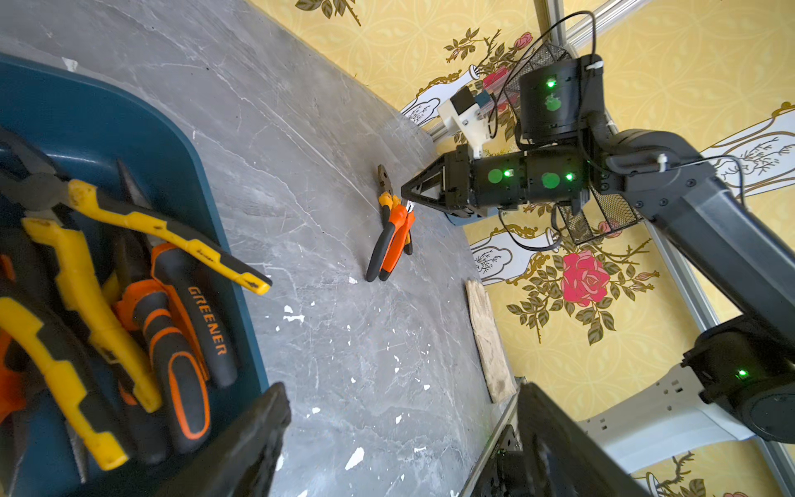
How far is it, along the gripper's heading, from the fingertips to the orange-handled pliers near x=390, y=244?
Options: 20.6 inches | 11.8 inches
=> 11.8 inches
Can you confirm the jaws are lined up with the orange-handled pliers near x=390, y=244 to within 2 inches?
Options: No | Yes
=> No
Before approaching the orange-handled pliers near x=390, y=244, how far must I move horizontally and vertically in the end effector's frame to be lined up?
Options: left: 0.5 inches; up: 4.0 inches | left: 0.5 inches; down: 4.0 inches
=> left: 0.5 inches; down: 4.0 inches
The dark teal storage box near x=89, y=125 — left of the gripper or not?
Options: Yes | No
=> Yes
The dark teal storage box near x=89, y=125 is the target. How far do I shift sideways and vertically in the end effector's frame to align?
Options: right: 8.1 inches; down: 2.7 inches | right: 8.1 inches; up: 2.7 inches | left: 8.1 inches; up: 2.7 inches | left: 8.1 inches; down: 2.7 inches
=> left: 8.1 inches; up: 2.7 inches
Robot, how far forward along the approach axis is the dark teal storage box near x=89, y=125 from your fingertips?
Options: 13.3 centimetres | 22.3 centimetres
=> 13.3 centimetres
